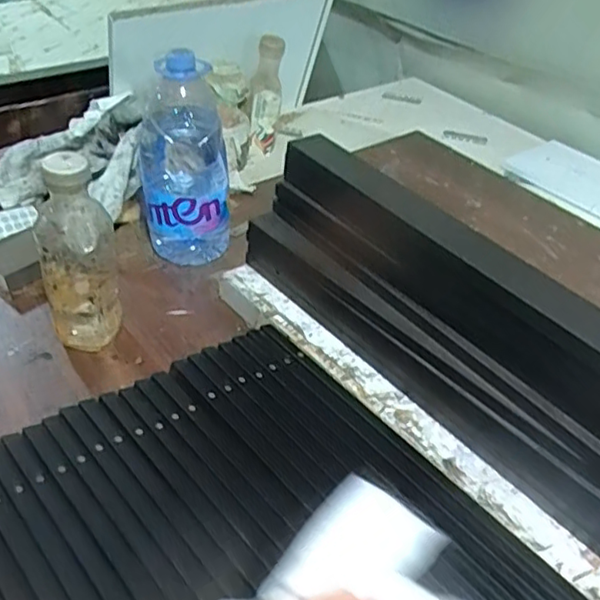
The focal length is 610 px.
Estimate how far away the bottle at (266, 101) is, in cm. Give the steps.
Opposite edges: (272, 34), (263, 153)
Physical size ~ 18.6 cm
Size in the image = sqrt((272 - 263)**2 + (153 - 34)**2) = 119 px
Distance = focal length * physical size / size in the image = 610 * 18.6 / 119 = 95.3 cm
